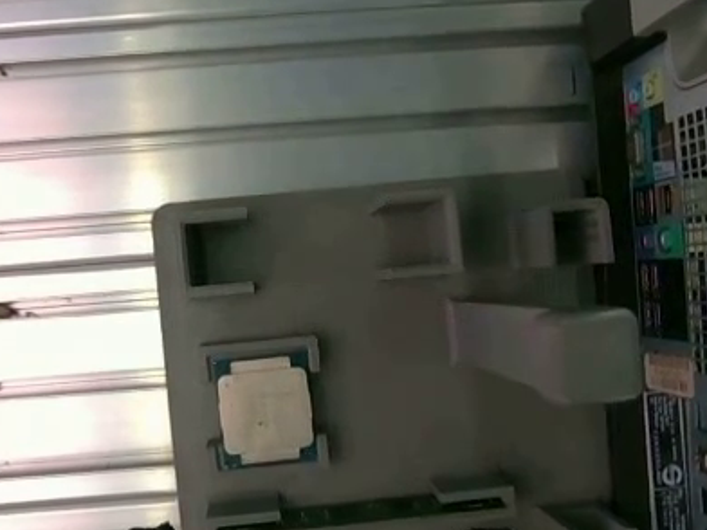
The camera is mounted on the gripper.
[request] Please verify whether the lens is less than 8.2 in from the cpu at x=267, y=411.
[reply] nope
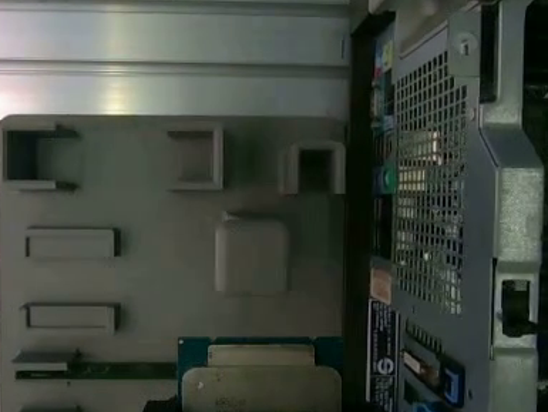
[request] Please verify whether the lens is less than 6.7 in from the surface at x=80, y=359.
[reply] nope
